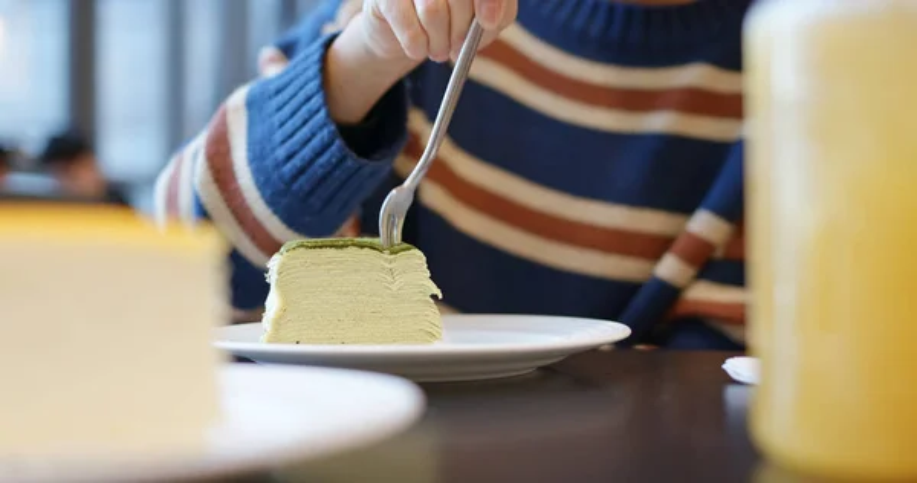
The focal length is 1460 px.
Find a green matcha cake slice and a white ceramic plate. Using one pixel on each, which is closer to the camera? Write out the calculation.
Green matcha cake slice: pixel (350, 294), depth ≈ 72.6 cm
White ceramic plate: pixel (448, 355), depth ≈ 61.8 cm
Comparison: 61.8 < 72.6
Closer to the camera: white ceramic plate
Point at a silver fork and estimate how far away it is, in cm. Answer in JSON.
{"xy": [436, 139], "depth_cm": 83.3}
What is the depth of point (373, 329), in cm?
73.2
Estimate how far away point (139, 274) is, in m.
0.505
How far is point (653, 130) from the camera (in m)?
1.135
